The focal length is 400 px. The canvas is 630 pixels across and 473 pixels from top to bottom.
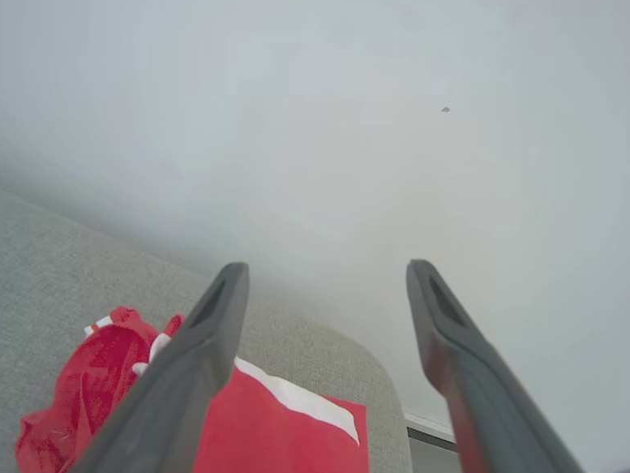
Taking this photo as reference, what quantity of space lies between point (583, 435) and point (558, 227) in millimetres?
497

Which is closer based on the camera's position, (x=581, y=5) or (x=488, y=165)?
(x=581, y=5)

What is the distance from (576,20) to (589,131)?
102 mm

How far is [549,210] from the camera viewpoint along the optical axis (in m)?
0.42

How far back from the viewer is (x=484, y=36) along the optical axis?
33.6cm

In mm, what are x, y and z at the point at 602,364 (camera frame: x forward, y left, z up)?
(551, -430, -191)

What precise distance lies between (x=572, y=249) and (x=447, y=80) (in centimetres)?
25.4

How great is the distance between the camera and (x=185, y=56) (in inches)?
14.64

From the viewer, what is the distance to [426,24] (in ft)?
1.10

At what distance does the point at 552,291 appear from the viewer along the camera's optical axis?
48.6 cm

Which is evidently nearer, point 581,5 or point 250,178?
point 581,5

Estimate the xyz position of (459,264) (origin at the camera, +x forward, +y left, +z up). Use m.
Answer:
(0.479, -0.178, -0.035)

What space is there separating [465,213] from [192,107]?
30.5 centimetres

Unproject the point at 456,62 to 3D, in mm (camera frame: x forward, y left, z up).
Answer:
(350, -125, 152)

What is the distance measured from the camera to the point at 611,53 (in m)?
0.33

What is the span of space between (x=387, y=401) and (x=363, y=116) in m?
0.28

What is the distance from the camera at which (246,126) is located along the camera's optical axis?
15.93 inches

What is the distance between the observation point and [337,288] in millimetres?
519

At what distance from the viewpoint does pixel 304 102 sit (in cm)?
38.5

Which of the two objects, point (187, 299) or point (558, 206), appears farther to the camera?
point (558, 206)

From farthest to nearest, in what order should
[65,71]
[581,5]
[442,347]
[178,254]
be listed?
[178,254], [65,71], [581,5], [442,347]

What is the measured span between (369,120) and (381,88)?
3.2cm

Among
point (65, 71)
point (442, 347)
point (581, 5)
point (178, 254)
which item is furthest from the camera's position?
point (178, 254)
